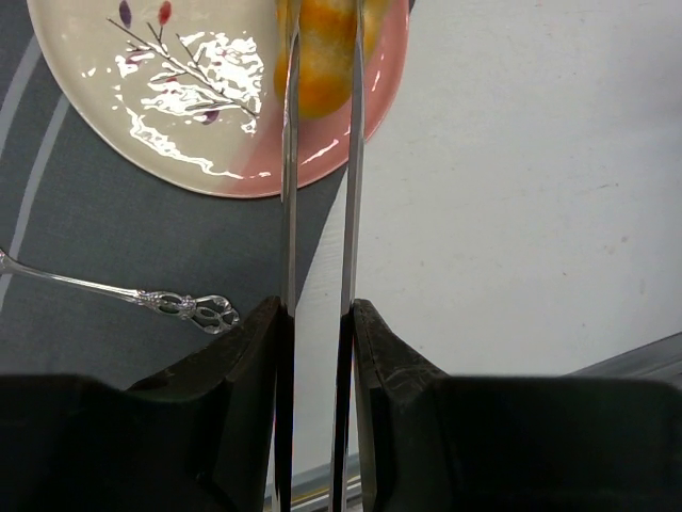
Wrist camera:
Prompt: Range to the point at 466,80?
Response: 0.294 m.

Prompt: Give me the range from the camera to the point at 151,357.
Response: 0.265 m.

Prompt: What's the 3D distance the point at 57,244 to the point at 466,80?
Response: 0.285 m.

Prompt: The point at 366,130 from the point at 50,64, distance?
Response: 0.179 m.

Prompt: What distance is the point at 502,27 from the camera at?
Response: 0.294 m.

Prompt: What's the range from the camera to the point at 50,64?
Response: 0.219 m.

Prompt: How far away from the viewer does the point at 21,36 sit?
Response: 0.220 m.

